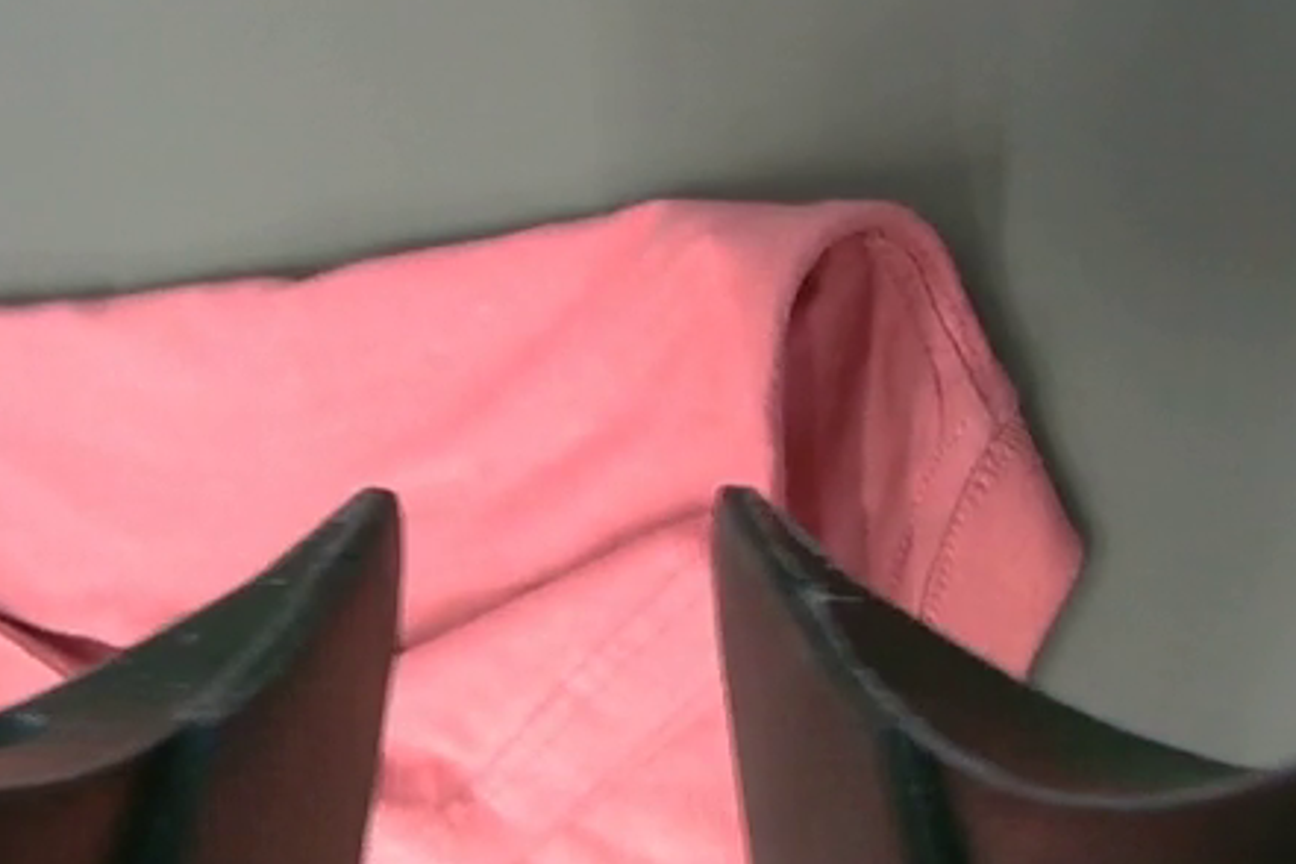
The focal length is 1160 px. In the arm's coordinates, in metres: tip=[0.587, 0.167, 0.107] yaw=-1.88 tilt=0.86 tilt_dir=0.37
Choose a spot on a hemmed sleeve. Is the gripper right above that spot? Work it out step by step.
Hemmed sleeve: at (938, 433)
Going straight down, the gripper lands at: (805, 384)
Gap right in the picture ≈ 0.024 m
Gap up in the picture ≈ -0.004 m
Picture right, in the arm's axes = (cos(yaw), sin(yaw)) = (cos(-1.88), sin(-1.88)) = (-0.304, -0.953)
Picture up, in the arm's axes = (-sin(yaw), cos(yaw)) = (0.953, -0.304)
Move = gap right × picture right + gap up × picture up = 0.024 × (-0.304, -0.953) + (-0.004) × (0.953, -0.304) = (-0.011, -0.022) m
New position = tip + move = (0.587, 0.167) + (-0.011, -0.022) = (0.576, 0.145) m
Distance to move = √((-0.011)² + (-0.022)²) = 0.025 m
Lined up (within 0.02 m)? 0.025 ≥ 0.02, so no
